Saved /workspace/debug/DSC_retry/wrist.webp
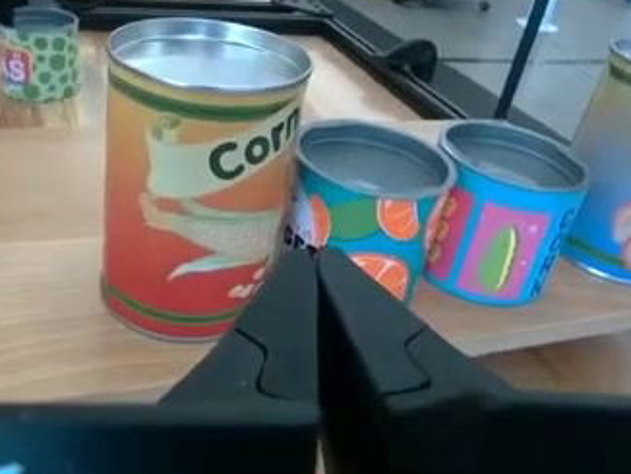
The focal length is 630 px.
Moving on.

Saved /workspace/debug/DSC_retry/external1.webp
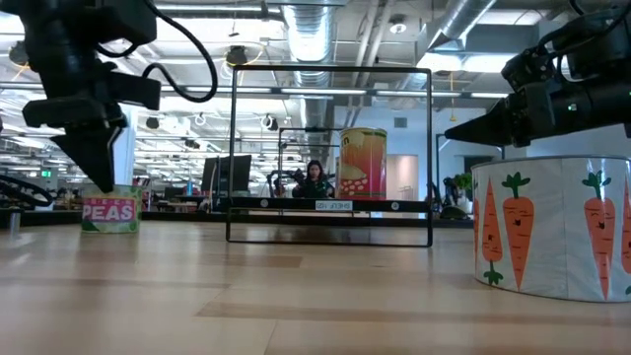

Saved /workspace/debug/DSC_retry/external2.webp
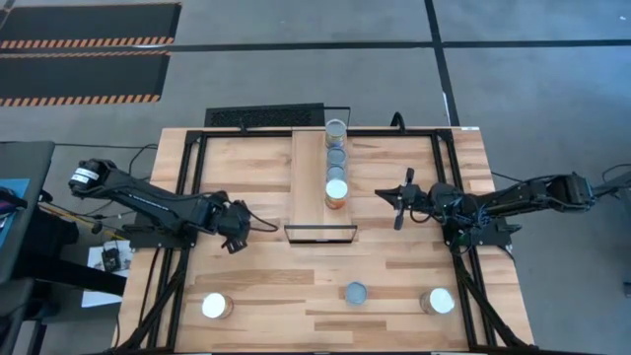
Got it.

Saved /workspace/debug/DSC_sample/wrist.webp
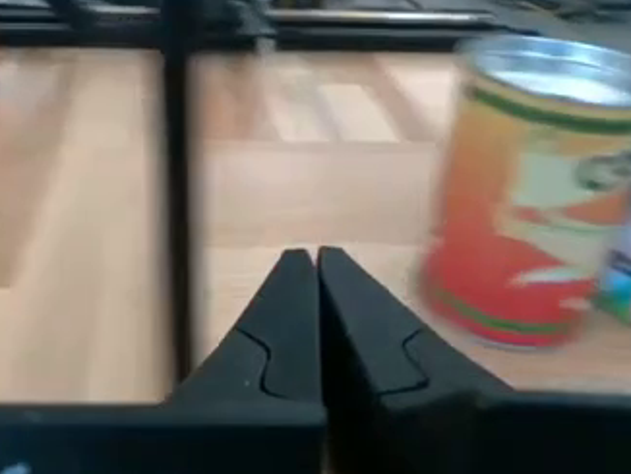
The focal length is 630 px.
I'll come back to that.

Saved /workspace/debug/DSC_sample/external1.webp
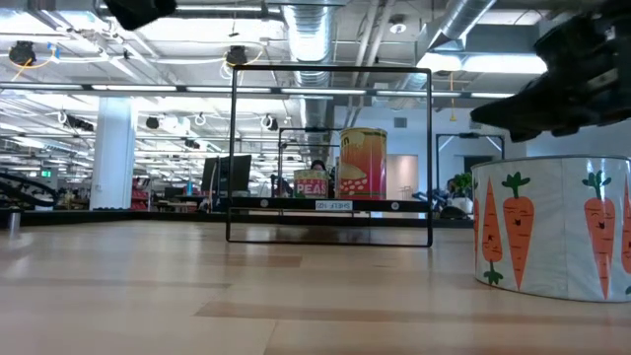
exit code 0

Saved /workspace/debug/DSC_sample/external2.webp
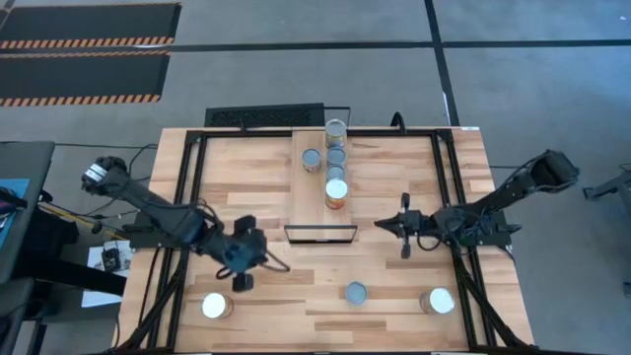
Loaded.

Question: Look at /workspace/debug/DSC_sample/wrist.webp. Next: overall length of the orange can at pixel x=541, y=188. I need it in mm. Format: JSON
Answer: {"estimate_mm": 114}

